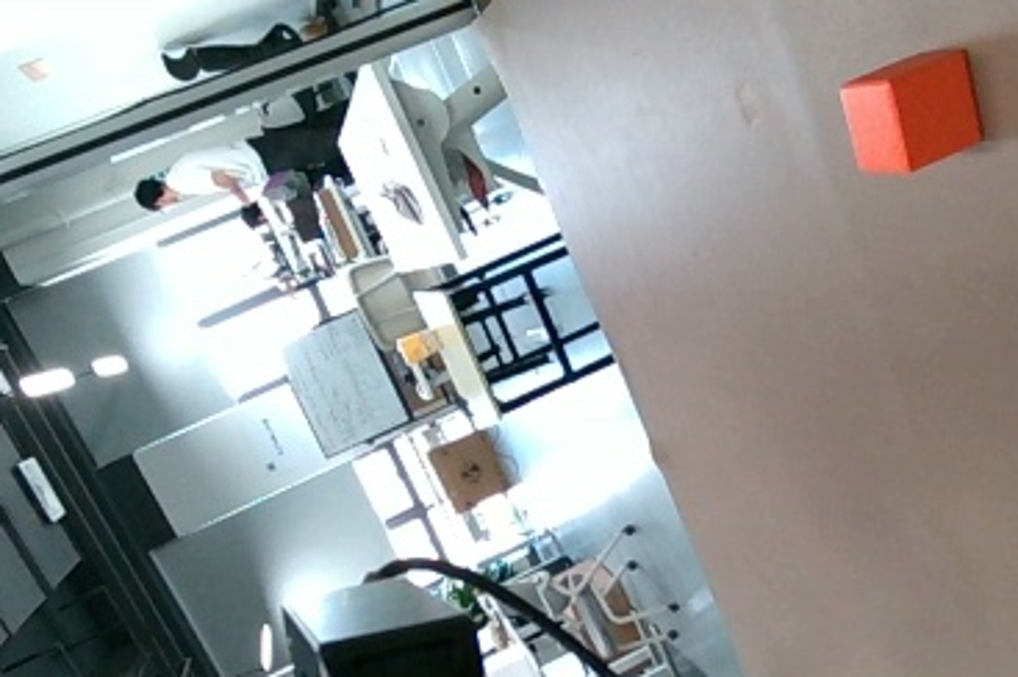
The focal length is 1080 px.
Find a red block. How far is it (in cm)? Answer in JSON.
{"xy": [911, 109], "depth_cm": 56.1}
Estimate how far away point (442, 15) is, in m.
1.389
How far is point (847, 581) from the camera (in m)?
1.083
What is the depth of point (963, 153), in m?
0.605
